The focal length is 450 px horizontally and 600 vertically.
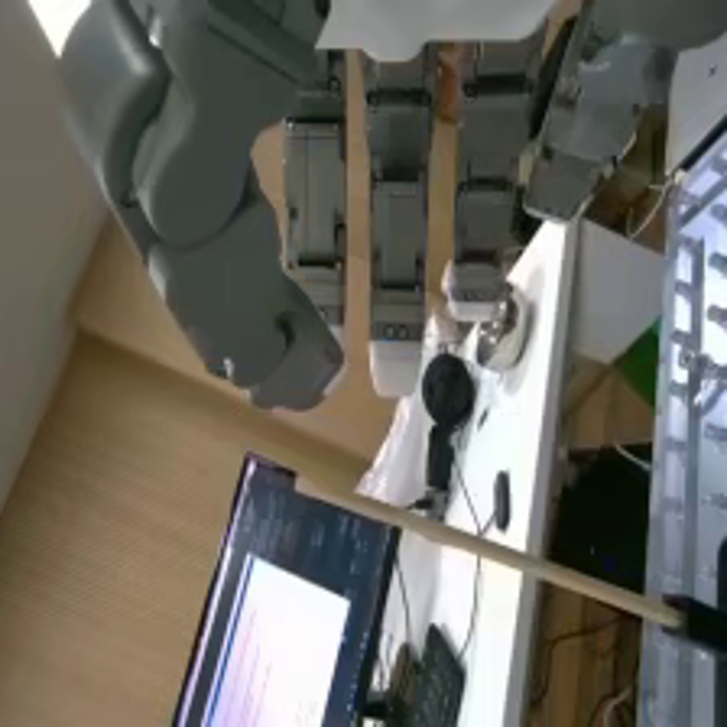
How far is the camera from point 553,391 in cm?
56.4

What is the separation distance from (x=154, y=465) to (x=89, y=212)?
110.2cm

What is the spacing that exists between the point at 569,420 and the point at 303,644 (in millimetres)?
1480

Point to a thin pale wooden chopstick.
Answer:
[504,553]

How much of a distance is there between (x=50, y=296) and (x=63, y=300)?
104mm

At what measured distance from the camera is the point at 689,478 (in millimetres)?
228

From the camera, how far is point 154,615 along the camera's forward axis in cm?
233.5

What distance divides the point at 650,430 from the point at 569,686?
678 millimetres

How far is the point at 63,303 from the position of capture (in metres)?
2.374

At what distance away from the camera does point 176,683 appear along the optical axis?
7.480ft

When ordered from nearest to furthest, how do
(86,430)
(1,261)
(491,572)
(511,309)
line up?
(491,572), (511,309), (1,261), (86,430)

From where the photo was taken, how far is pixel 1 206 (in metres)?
1.857

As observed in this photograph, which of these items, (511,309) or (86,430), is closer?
(511,309)

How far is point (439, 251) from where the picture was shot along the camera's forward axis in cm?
289.6

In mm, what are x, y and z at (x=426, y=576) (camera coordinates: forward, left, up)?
(871, -115, -317)

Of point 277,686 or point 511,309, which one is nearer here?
point 511,309

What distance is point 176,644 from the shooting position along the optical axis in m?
2.320

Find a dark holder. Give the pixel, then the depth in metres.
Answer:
[702, 624], 0.148 metres

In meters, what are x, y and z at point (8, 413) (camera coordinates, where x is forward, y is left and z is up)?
(2.164, 1.768, -0.192)
